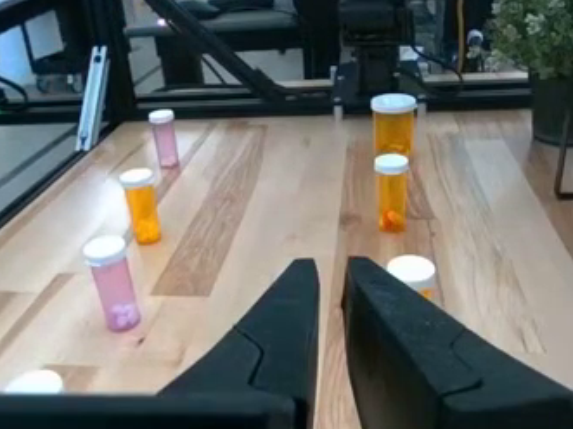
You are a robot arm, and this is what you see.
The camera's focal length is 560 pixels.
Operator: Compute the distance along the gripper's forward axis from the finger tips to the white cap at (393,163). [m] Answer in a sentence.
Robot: Projected onto the approach axis, the distance from the fingertips to the white cap at (393,163) comes to 0.331 m.
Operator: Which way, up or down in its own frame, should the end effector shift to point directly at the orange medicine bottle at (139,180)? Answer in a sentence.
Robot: In the tool frame, the vertical direction toward the orange medicine bottle at (139,180) is down.
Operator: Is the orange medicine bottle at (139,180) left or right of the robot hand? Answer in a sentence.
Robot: Aligning the TCP with the orange medicine bottle at (139,180) requires a shift to the left.
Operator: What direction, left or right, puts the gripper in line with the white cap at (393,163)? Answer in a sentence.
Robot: Relative to the gripper, the white cap at (393,163) is on the right.
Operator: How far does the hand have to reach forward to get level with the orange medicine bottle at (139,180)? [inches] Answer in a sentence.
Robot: The gripper's remaining advance to be level with the orange medicine bottle at (139,180) is 13.5 in.
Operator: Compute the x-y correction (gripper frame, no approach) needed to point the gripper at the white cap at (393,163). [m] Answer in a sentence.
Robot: To line the gripper up with the white cap at (393,163) in its own frame, it should move 0.079 m to the right and 0.085 m down.
